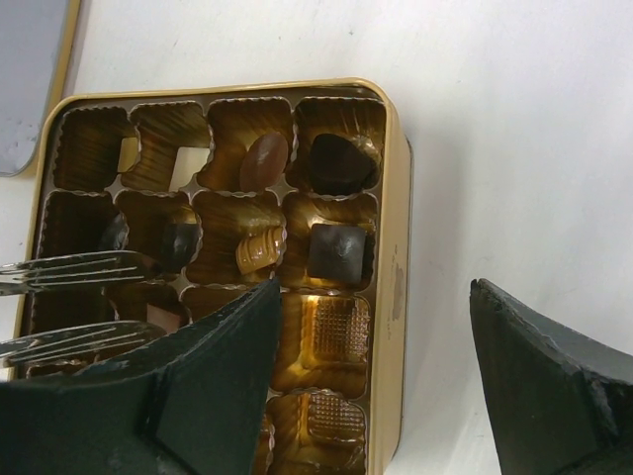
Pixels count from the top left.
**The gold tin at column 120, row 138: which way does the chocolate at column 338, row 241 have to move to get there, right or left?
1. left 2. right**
1

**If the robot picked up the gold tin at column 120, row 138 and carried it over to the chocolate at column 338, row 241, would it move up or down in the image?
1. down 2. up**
1

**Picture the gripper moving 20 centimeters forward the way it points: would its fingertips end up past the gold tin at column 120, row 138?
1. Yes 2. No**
1

